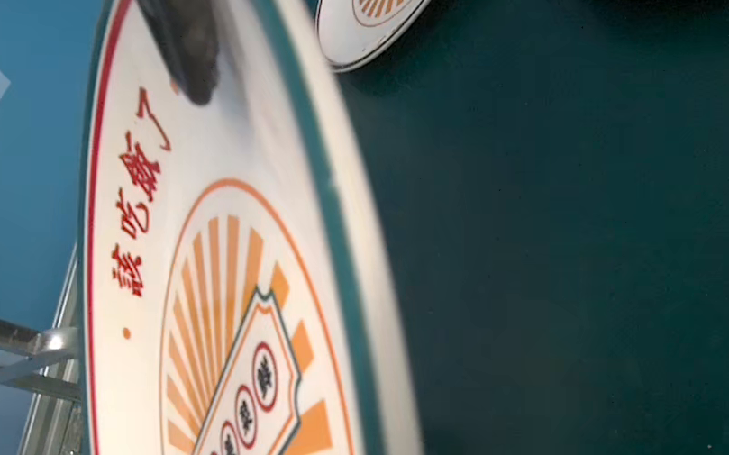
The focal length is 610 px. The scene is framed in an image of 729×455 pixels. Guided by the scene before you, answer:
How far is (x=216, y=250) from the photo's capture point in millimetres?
138

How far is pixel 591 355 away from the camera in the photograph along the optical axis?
0.762ft

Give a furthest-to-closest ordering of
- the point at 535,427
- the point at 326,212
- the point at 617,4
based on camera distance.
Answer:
1. the point at 617,4
2. the point at 535,427
3. the point at 326,212

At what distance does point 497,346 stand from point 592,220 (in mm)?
65

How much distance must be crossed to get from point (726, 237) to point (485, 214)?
115 millimetres

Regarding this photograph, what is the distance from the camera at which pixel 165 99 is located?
14.9 centimetres

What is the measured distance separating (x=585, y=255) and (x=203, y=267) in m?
0.169

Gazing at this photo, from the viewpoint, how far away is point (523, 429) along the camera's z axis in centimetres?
24.2

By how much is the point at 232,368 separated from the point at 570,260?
0.170 m

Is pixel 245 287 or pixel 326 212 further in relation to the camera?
pixel 245 287

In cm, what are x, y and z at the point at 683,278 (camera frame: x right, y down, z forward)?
(11.5, 1.9, 21.8)

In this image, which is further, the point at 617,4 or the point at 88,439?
the point at 617,4

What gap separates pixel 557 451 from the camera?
226 millimetres

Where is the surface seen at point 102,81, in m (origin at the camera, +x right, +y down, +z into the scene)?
(-0.074, -0.037, 0.180)

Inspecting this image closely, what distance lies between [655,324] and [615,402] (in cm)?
3.0

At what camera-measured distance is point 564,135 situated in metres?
0.287

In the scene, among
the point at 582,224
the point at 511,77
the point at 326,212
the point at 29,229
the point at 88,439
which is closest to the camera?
the point at 326,212

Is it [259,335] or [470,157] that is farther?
[470,157]

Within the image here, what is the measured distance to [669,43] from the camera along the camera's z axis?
0.868 feet

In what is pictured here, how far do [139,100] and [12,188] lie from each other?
0.482 meters

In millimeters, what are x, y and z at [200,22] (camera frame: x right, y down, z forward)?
(-27, -30, 105)

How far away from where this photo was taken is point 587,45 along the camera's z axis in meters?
0.300

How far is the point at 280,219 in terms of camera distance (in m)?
0.108
